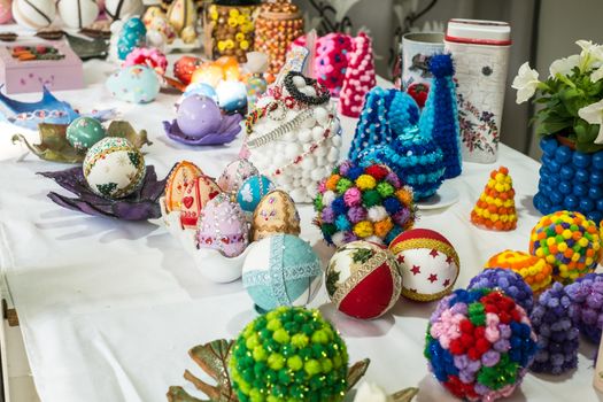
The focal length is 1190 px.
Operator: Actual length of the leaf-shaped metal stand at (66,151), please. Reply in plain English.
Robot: Judging from the image, the leaf-shaped metal stand at (66,151) is about 0.17 m long.
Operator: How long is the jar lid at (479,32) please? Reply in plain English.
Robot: In the real world, the longest dimension of the jar lid at (479,32) is about 0.08 m.
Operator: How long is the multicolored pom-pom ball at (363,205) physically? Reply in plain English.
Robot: The longest visible dimension of the multicolored pom-pom ball at (363,205) is 0.11 m.
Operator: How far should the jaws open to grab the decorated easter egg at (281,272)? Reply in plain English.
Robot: Side to side, the width of the decorated easter egg at (281,272) is about 0.08 m.
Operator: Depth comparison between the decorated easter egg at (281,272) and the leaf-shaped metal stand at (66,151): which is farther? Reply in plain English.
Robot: In this photo, of the decorated easter egg at (281,272) and the leaf-shaped metal stand at (66,151), the more distant one is the leaf-shaped metal stand.
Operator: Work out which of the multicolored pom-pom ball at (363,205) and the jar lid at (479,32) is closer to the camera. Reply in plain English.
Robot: In the depth comparison of the multicolored pom-pom ball at (363,205) and the jar lid at (479,32), the closer one is the multicolored pom-pom ball.
